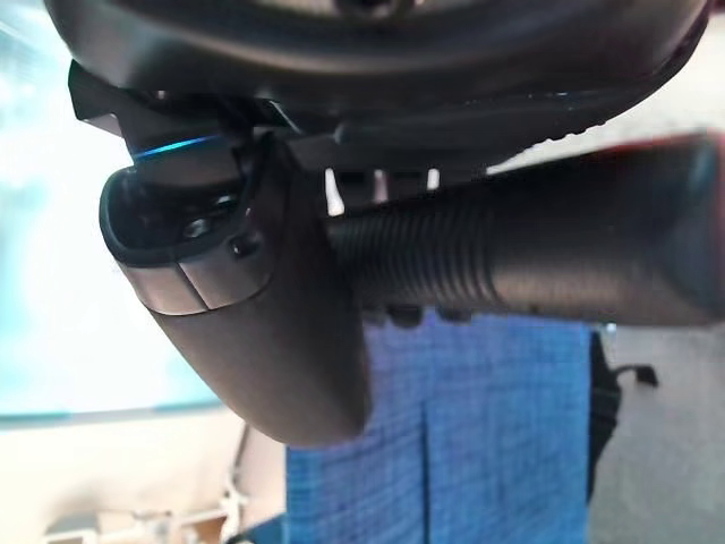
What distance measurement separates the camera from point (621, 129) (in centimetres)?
66.4

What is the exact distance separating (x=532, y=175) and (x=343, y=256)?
0.160 ft

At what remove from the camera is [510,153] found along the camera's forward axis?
74 millimetres

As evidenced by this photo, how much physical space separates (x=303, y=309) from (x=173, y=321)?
23 millimetres

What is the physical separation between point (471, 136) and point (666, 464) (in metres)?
0.79

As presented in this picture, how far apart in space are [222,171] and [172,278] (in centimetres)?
2.0

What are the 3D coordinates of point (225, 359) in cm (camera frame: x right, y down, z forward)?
(-2.7, 1.5, 6.7)

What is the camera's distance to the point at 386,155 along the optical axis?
3.02 inches

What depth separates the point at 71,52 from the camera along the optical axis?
4.5 centimetres

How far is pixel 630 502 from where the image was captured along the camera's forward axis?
0.61m

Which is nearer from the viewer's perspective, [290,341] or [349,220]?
[290,341]

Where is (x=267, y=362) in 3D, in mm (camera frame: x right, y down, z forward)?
(-19, 16, 69)

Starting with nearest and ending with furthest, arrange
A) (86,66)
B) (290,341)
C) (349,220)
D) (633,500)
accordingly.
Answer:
1. (86,66)
2. (290,341)
3. (349,220)
4. (633,500)

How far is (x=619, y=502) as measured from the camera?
631mm

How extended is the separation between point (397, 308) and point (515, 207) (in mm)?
45

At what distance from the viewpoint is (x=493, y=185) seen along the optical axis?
2.85 inches

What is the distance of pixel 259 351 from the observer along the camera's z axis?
0.07 m

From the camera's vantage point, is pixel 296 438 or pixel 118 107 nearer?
pixel 118 107

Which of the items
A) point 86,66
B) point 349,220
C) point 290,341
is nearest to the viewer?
point 86,66

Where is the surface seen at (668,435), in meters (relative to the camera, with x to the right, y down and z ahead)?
(0.523, 0.260, 0.578)

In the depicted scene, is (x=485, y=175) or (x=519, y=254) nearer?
(x=519, y=254)

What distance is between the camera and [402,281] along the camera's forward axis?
88mm
